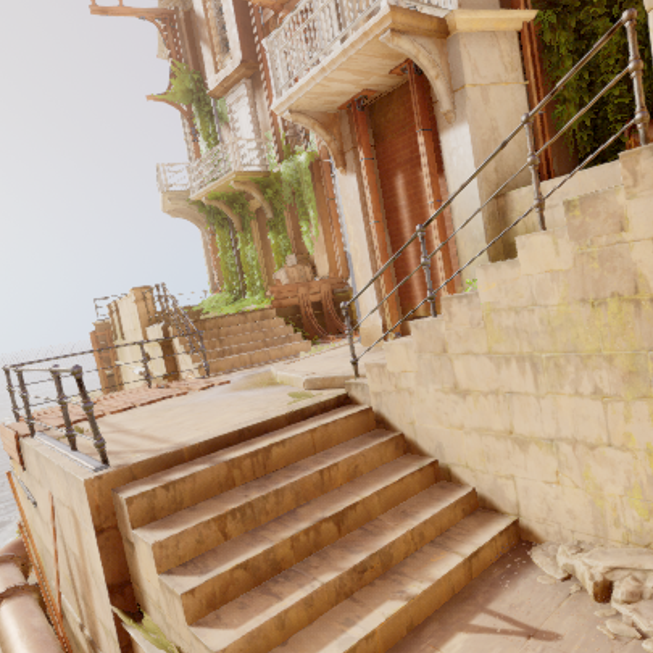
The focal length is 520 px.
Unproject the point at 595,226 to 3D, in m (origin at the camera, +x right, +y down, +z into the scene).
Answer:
(2.09, -0.77, 3.81)

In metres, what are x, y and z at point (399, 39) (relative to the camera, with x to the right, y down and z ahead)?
(0.97, -3.75, 6.71)

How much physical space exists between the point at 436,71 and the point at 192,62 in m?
17.7

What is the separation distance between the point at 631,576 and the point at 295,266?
12.6m

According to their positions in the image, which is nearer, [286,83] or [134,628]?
[134,628]

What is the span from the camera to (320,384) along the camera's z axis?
718 centimetres

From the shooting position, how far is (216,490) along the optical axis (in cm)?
508

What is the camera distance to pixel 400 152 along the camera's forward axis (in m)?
8.84

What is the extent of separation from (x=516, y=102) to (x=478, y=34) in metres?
1.06

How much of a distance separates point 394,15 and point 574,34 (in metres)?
2.88

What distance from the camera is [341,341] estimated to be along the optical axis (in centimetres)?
1358

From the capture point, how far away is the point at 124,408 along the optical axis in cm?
849

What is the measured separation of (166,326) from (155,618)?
9.45 meters

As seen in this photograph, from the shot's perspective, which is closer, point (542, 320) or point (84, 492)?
point (542, 320)

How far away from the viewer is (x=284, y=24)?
8.56 metres

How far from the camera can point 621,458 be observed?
3.95 metres

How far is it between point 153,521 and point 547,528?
3.57 meters

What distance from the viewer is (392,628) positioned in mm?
3813

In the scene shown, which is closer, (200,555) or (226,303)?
(200,555)

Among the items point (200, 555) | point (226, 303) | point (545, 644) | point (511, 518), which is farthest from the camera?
point (226, 303)

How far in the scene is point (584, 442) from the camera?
4.18 meters

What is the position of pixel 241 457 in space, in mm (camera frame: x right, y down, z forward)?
(-826, 1304, 5246)

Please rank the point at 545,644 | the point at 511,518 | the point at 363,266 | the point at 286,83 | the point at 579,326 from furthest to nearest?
the point at 363,266 → the point at 286,83 → the point at 511,518 → the point at 579,326 → the point at 545,644
